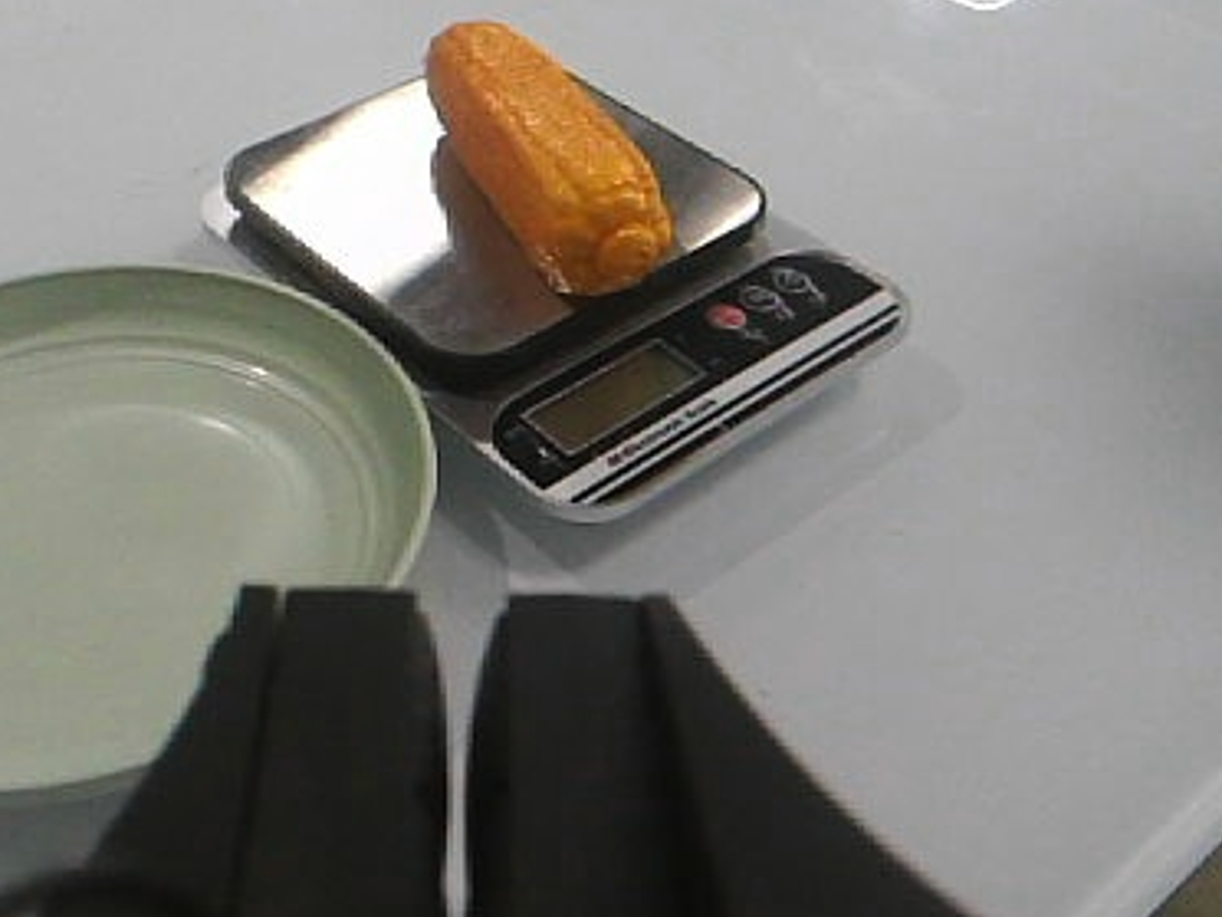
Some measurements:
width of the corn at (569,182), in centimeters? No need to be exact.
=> Roughly 4 centimeters.
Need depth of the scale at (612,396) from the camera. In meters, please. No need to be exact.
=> Depth: 0.46 meters.
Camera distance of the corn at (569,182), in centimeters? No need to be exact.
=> Depth: 46 centimeters.
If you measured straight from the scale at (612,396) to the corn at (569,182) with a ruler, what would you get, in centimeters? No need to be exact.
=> Roughly 6 centimeters.
